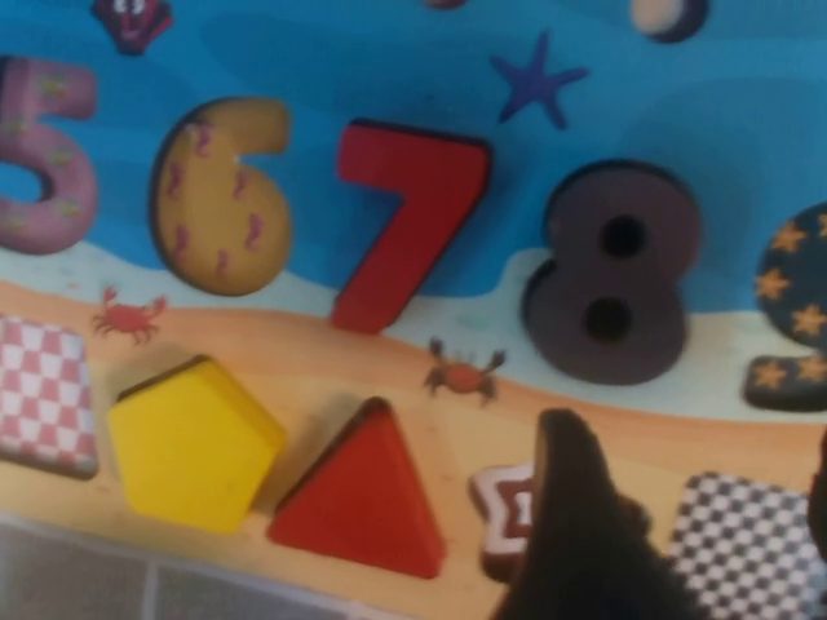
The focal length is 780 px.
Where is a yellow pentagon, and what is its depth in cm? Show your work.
Position in the image: (195, 441)
Edges: (131, 392), (249, 509)
Span in the image = √((249 − 131)² + (509 − 392)²) = 166 px
Actual span ≈ 3.5 cm
Distance = focal length × actual span ÷ span in the image = 780 × 3.5 ÷ 166 = 16.4 cm
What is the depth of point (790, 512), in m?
0.15
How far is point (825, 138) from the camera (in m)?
0.13
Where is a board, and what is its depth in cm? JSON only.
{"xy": [389, 53], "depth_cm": 14.2}
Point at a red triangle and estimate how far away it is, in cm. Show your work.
Position in the image: (363, 496)
Edges: (352, 560), (389, 407)
Span in the image = √((389 − 352)² + (560 − 407)²) = 157 px
Actual span ≈ 3.4 cm
Distance = focal length × actual span ÷ span in the image = 780 × 3.4 ÷ 157 = 16.9 cm
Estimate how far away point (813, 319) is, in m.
0.14
